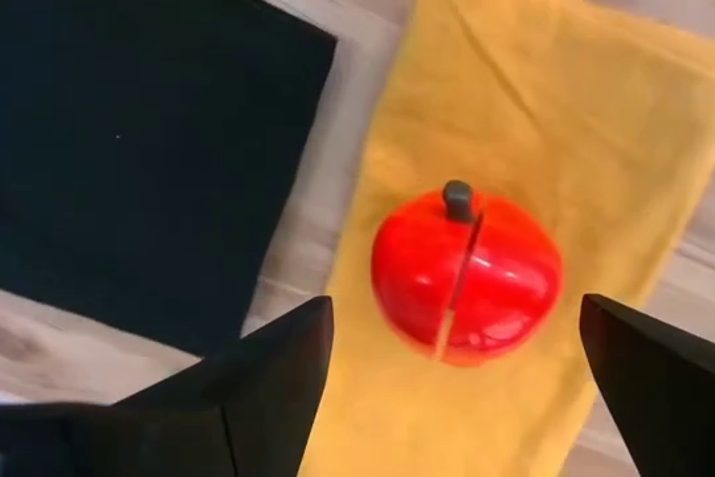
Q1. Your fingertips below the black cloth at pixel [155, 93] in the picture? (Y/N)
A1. Y.

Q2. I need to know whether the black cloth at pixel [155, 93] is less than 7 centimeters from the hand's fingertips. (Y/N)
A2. N

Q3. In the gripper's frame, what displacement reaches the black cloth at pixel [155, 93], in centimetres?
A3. The fingertips will meet the black cloth at pixel [155, 93] after a gripper-frame move of 9.8 centimeters to the left, 5.2 centimeters up and 5.3 centimeters forward.

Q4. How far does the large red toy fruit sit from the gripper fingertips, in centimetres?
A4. Measured from the fingertips, the large red toy fruit is 1.4 centimeters away.

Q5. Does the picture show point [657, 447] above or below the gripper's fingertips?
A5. In the picture, point [657, 447] is below the gripper's fingertips.

